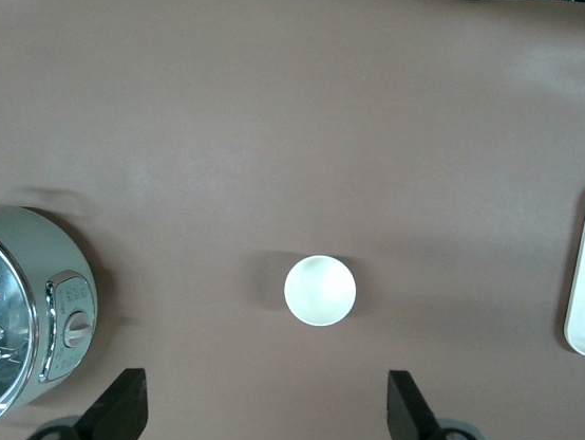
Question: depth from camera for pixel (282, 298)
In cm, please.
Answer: 52.6

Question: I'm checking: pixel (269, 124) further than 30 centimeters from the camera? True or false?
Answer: true

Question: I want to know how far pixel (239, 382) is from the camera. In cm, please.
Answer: 53.1

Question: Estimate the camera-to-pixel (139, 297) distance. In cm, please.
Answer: 53.4

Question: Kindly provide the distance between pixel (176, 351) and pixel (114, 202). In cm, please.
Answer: 21.2

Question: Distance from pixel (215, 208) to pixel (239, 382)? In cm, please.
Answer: 23.0

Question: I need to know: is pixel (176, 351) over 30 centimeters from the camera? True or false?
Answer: true

